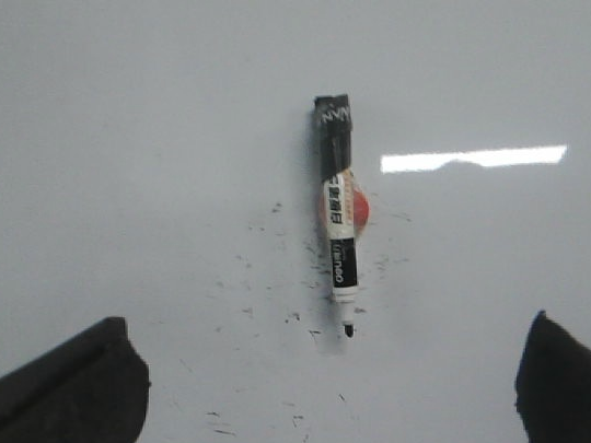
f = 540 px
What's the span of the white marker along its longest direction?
13.5 cm

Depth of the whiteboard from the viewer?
32.5 cm

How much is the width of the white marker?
1.6 cm

